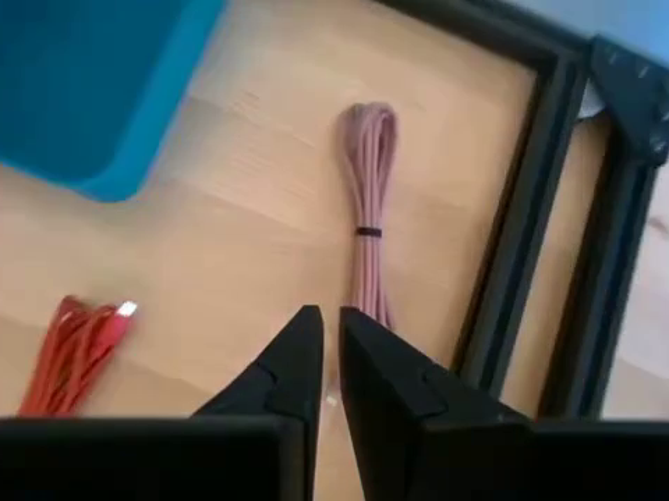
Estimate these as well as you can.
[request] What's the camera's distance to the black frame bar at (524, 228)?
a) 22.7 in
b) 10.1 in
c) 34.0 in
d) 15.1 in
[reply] b
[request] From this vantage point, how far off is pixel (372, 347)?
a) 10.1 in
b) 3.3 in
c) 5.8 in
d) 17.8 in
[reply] b
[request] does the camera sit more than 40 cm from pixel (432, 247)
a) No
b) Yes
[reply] a
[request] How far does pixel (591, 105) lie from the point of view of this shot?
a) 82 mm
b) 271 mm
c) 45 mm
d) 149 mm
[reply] b
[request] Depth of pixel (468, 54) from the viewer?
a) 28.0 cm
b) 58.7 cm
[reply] a
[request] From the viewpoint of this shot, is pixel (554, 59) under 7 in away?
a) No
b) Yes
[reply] a
